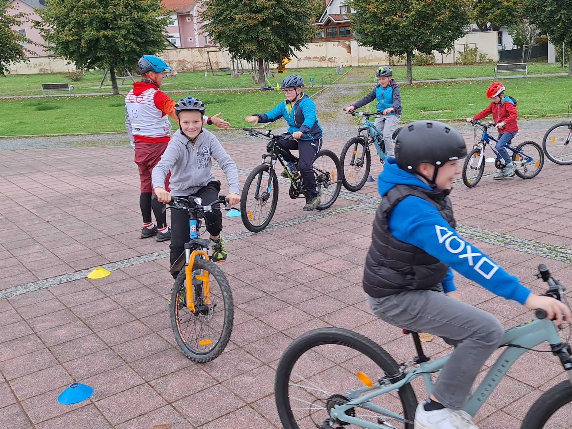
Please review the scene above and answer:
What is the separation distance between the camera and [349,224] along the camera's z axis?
7482 mm

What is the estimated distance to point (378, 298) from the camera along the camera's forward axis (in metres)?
2.67

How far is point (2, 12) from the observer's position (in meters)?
31.5

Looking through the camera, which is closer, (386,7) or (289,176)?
(289,176)

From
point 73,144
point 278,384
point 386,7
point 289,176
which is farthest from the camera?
point 386,7

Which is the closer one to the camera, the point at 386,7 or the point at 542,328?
the point at 542,328

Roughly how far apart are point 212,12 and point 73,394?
95.1 ft

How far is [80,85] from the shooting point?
147ft

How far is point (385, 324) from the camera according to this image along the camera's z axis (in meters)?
4.65

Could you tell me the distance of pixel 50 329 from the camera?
5021mm

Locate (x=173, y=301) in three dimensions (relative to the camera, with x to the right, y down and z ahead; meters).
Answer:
(-0.81, 0.63, 4.44)

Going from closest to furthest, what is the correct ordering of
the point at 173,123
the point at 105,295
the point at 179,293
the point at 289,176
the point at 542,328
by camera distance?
the point at 542,328 < the point at 179,293 < the point at 105,295 < the point at 289,176 < the point at 173,123

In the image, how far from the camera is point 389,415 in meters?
2.80

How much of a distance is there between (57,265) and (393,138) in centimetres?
519

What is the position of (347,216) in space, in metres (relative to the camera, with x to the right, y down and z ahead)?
(0.83, 0.03, 7.84)

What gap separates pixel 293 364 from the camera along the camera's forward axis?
2.99 m

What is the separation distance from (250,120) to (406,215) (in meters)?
5.29

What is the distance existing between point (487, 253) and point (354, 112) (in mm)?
4214

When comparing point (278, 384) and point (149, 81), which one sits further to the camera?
point (149, 81)

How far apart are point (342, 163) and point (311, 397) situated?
588 cm

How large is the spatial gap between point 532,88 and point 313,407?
2403 cm

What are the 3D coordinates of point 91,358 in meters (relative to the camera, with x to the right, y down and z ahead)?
(-1.39, 1.03, 4.49)

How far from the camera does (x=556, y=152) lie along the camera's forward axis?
1010 centimetres
